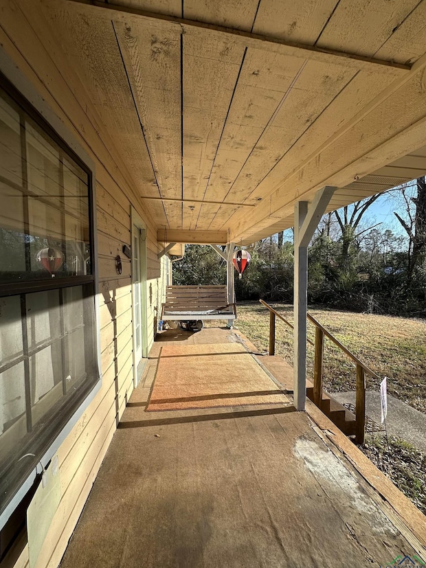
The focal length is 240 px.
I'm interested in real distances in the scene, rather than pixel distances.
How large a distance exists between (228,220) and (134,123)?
2991 millimetres

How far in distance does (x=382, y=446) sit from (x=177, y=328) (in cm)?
452

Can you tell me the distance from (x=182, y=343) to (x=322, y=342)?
2551 millimetres

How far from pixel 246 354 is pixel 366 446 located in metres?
1.81

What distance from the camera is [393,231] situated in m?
11.9

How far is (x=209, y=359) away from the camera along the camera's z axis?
3.57 m

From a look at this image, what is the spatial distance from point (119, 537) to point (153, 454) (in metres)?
0.54

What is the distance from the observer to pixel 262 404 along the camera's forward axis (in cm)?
235

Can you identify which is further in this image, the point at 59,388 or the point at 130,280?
the point at 130,280

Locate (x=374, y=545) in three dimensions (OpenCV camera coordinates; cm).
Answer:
(78, 126, 115)

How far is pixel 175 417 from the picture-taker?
215 centimetres

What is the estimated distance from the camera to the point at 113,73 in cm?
110

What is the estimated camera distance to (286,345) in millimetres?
5778

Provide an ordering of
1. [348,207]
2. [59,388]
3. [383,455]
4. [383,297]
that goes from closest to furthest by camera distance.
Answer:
[59,388] < [383,455] < [383,297] < [348,207]

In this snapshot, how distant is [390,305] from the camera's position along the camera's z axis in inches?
421

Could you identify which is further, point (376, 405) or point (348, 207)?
point (348, 207)

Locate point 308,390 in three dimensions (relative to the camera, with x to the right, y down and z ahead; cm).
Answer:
(117, 130, 294)

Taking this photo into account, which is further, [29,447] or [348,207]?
[348,207]

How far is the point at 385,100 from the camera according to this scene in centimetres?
116

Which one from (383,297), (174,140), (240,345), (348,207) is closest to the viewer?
(174,140)

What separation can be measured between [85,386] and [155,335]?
12.2ft

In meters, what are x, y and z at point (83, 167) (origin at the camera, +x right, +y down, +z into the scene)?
(-0.66, -0.59, 1.23)

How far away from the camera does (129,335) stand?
247 centimetres
